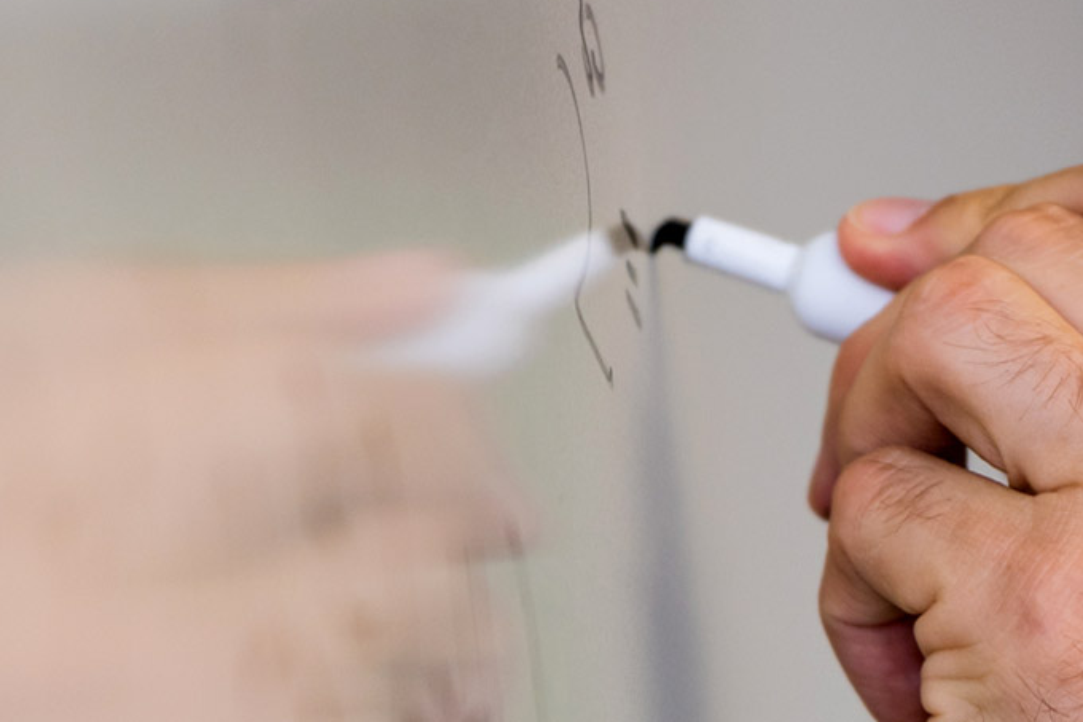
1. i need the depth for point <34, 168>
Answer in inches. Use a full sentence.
Point <34, 168> lies at roughly 8.3in from the camera.
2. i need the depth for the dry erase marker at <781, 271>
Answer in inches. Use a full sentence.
The dry erase marker at <781, 271> lies at roughly 12.9in from the camera.
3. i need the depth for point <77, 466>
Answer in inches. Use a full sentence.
Point <77, 466> lies at roughly 8.4in from the camera.
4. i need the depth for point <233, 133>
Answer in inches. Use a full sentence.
Point <233, 133> lies at roughly 9.2in from the camera.
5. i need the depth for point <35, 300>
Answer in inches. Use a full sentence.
Point <35, 300> lies at roughly 8.2in from the camera.
